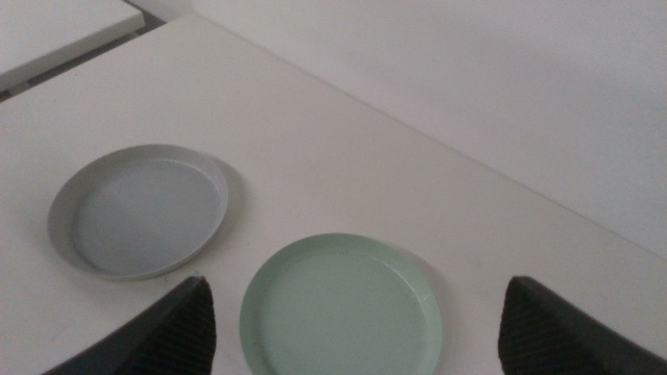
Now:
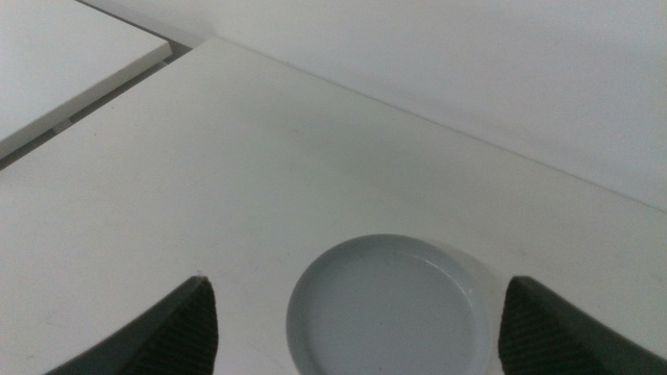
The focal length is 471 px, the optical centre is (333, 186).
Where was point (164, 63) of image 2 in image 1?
[135, 34]
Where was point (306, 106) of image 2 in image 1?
[280, 96]
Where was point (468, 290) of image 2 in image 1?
[421, 295]
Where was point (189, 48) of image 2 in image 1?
[163, 21]
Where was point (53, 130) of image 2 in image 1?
[9, 92]
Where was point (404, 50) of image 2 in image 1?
[383, 51]
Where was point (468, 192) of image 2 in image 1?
[431, 198]
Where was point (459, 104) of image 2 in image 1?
[430, 111]
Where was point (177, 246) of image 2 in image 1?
[133, 226]
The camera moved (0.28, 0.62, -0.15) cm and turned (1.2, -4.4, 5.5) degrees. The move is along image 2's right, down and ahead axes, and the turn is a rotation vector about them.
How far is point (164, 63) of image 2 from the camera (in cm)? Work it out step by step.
Match in image 1: (135, 34)
Lens distortion: small
With the camera's turn undone = (135, 34) rotated by (-1.2, 4.4, -5.5) degrees = (165, 66)
Shift in y = 66 - 63 = 3 px, too small to triangulate
Estimated depth ~ 84.2 cm
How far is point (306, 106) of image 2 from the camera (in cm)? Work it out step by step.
Match in image 1: (280, 96)
Lens distortion: small
With the camera's turn undone = (280, 96) rotated by (-1.2, 4.4, -5.5) degrees = (309, 110)
Shift in y = 110 - 106 = 4 px, too small to triangulate
Estimated depth ~ 68.3 cm
